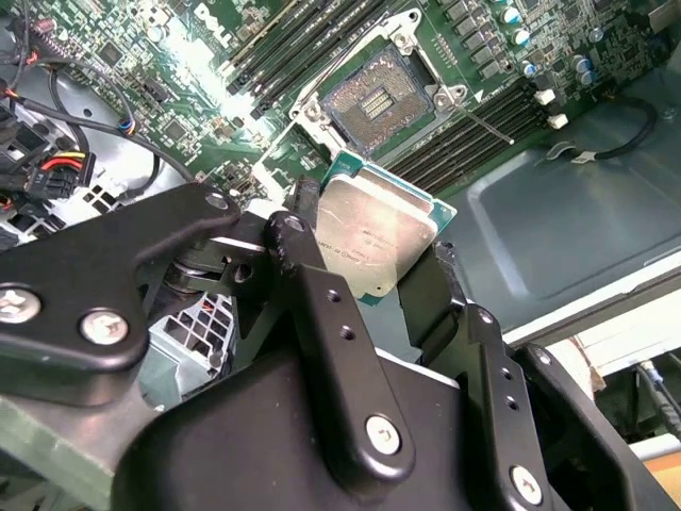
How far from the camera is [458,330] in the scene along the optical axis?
0.12 meters

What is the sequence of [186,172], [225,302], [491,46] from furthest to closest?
[225,302], [186,172], [491,46]

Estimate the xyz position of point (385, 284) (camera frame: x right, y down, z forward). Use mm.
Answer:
(18, 12, 159)

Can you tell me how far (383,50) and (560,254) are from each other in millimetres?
158

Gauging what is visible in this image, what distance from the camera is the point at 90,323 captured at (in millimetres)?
61

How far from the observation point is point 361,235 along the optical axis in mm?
146

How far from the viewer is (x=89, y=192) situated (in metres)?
0.31

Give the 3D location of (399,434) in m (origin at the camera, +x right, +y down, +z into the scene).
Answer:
(0.009, 0.028, 0.064)

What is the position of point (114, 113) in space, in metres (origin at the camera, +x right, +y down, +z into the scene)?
(-0.159, -0.099, 0.294)

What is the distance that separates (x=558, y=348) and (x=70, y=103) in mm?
456

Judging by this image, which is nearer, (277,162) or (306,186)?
(306,186)

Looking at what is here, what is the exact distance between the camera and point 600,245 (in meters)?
0.21

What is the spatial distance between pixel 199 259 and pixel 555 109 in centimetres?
25.0

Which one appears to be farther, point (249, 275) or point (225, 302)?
point (225, 302)

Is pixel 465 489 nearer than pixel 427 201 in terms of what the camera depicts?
Yes

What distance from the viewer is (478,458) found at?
7.4 cm

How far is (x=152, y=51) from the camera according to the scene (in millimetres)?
263

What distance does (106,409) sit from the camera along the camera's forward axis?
61 millimetres

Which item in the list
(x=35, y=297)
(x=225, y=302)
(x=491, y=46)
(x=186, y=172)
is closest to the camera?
(x=35, y=297)

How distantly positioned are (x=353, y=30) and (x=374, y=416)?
0.24m

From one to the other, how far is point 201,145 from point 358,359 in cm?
26.4

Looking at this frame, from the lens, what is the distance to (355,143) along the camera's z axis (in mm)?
292

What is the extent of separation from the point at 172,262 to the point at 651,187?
22.9 cm
